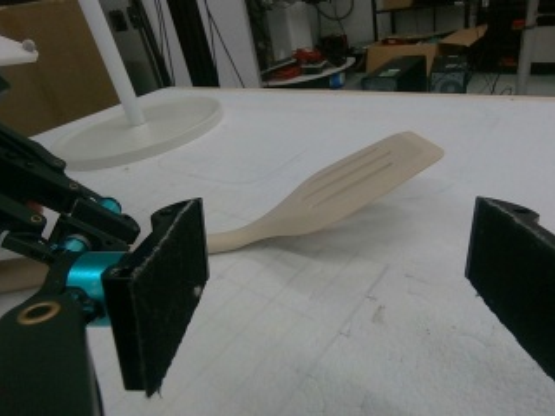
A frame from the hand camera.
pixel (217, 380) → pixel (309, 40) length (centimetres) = 342
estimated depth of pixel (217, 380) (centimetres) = 15
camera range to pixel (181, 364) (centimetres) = 17
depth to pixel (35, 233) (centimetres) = 20
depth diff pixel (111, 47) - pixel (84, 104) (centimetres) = -131
